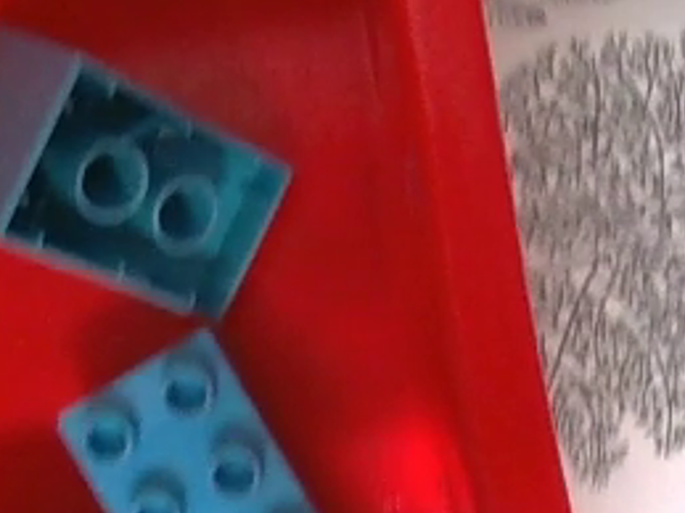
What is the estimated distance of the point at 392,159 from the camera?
0.196 m

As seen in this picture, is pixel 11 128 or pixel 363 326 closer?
pixel 11 128

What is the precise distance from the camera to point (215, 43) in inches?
7.72

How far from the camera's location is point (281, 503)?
7.00 inches

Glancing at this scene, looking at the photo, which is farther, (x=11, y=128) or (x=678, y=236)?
(x=678, y=236)

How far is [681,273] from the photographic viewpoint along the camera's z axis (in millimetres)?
197

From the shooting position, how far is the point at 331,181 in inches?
7.72

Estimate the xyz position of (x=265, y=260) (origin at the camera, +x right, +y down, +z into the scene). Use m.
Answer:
(-0.015, 0.001, 0.197)

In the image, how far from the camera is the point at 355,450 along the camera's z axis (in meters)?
0.196

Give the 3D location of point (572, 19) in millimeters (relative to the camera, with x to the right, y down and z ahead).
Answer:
(43, -44, 198)

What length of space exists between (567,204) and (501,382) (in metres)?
0.083

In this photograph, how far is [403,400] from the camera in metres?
0.196

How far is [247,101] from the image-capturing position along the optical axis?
0.196 m

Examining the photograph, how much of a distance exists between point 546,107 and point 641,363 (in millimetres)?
52

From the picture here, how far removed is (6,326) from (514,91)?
0.351 feet

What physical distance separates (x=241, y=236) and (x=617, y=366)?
75mm

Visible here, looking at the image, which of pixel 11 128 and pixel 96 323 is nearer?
pixel 11 128

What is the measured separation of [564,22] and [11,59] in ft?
0.330

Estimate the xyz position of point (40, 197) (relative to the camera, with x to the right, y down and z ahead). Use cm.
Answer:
(-5.0, -1.0, 16.9)

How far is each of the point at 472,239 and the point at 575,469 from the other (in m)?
0.092

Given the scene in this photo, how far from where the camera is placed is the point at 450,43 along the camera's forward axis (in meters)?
0.122
